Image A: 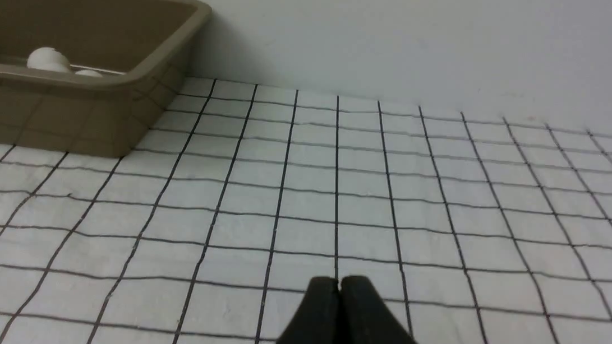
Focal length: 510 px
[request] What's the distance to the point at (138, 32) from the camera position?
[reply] The camera is 56.7 centimeters from the point at (138, 32).
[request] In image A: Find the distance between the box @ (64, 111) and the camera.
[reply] 42.0 centimeters or so.
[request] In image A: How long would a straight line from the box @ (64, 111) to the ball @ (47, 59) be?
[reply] Around 13.4 centimeters, point to point.
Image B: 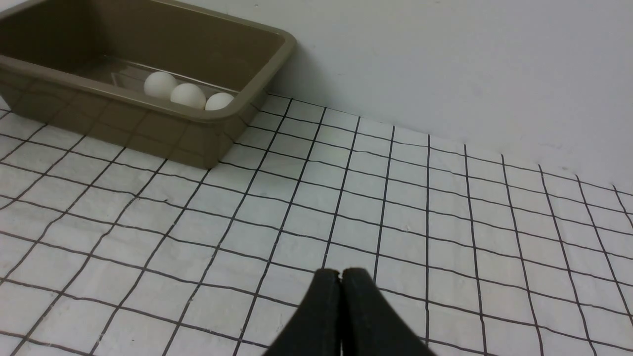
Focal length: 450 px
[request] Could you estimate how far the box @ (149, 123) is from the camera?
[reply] 44.2 centimeters from the camera.
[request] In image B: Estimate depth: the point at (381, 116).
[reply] Its depth is about 60.3 centimeters.
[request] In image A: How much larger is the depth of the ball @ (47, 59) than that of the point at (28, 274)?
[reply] 18.2 centimeters behind.
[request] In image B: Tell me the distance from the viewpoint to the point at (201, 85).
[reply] Roughly 60.3 centimeters from the viewpoint.
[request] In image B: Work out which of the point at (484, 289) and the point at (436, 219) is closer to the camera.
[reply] The point at (484, 289) is nearer the lens.
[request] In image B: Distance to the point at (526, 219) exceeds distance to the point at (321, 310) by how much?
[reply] Looks like 41.1 centimeters.
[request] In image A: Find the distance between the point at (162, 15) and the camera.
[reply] About 55.5 centimeters.
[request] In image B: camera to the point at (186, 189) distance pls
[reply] The point at (186, 189) sits about 45.5 centimeters away.
